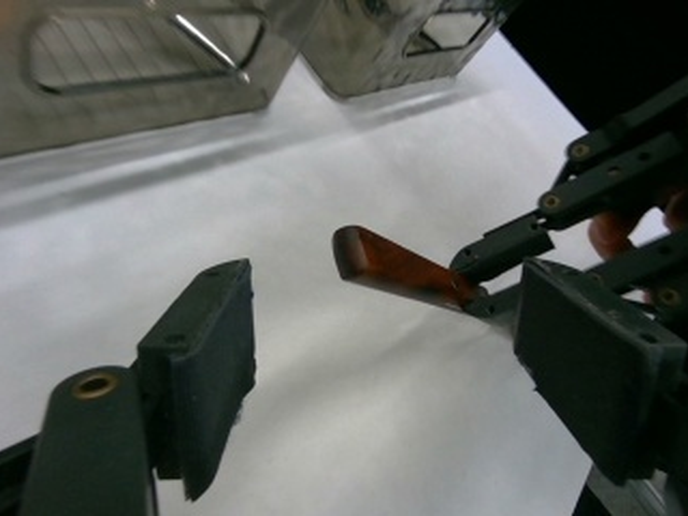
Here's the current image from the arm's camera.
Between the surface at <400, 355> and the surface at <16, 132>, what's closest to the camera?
surface at <16, 132>
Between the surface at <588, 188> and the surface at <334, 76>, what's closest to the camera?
surface at <588, 188>
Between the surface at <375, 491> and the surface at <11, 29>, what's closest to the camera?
surface at <11, 29>
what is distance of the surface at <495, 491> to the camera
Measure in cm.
19.8
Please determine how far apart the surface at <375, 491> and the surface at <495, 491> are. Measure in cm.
6.0
